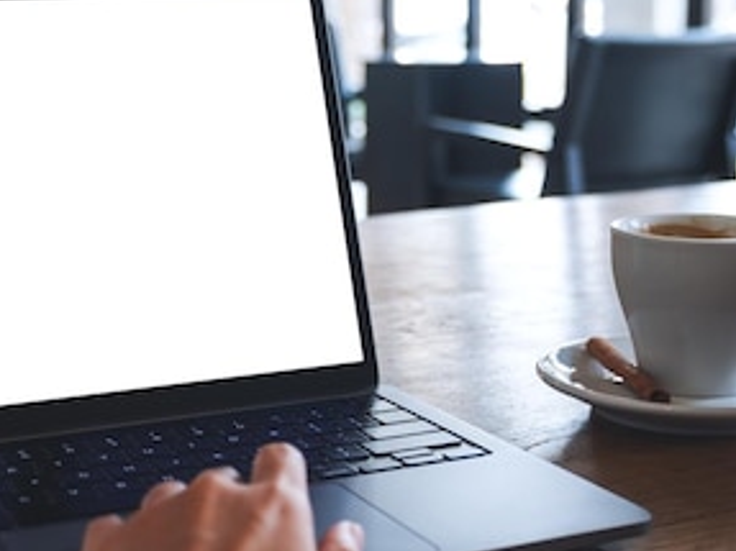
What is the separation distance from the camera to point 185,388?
778 mm

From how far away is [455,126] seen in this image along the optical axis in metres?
3.76

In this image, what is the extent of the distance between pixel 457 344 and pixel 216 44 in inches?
11.8

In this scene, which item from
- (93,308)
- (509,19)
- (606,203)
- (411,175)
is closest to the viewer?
(93,308)

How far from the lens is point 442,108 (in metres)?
4.06

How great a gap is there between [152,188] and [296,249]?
0.29 feet

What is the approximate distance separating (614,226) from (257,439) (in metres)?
0.26

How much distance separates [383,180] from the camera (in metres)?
4.01

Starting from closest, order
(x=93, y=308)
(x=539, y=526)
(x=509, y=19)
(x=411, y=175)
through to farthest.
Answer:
(x=539, y=526) < (x=93, y=308) < (x=411, y=175) < (x=509, y=19)

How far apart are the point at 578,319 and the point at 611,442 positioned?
29 cm

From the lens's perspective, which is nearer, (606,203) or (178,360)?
(178,360)

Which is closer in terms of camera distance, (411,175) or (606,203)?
(606,203)

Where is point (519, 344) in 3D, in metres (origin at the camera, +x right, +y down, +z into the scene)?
(0.10, 0.05, 1.03)

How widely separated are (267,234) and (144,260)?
7 centimetres

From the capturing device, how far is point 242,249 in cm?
82

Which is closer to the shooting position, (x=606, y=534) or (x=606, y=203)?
(x=606, y=534)

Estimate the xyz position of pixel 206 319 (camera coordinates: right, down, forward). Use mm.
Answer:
(-87, 24, 797)

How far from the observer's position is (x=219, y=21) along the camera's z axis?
33.0 inches

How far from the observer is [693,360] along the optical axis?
33.3 inches

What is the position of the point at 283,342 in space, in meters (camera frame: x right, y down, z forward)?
(-0.05, 0.04, 0.81)

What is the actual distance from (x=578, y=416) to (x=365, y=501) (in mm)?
236

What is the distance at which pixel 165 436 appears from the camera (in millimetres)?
735

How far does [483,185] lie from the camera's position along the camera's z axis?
3.66 metres
